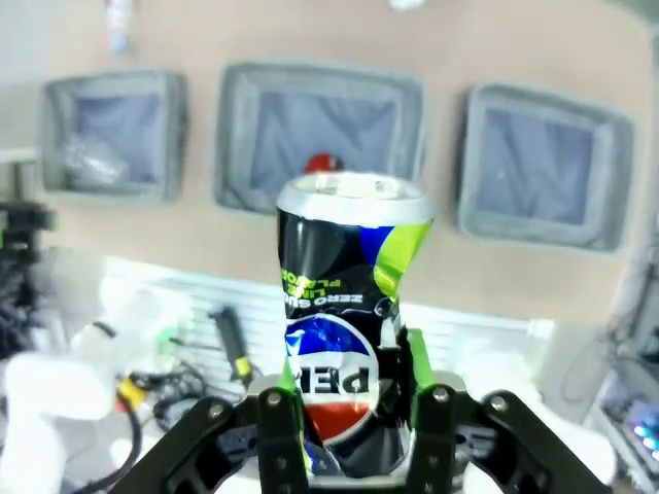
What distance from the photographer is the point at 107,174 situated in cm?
59.9

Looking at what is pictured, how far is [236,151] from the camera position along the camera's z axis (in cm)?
56.1

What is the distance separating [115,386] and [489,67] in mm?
809

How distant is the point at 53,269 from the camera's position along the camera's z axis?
1.720 metres

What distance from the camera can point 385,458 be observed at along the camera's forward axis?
124 millimetres

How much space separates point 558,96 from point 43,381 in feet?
2.924

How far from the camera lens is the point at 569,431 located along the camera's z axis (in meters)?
0.470

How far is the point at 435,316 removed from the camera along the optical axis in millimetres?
759

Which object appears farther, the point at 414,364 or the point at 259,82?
the point at 259,82

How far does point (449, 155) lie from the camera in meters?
0.543

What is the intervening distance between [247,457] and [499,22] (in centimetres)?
64.1

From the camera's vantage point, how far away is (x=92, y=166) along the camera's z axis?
0.599 metres

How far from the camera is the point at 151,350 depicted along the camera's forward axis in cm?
76.4

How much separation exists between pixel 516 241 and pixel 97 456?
2.850m

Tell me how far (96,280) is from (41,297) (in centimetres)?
53.4

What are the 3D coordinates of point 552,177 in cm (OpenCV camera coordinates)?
(36.2, -12.4, 52.3)

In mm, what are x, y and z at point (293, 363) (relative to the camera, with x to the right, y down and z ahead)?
(-10, 35, 117)

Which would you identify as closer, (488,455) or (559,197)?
(488,455)

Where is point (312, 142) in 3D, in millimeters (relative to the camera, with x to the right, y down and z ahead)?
(-22, -170, 557)

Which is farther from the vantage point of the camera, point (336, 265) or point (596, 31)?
point (596, 31)

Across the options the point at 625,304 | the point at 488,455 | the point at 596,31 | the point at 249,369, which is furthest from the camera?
the point at 625,304

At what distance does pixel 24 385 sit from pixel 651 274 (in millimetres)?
2199

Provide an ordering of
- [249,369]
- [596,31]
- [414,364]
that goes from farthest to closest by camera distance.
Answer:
[249,369], [596,31], [414,364]
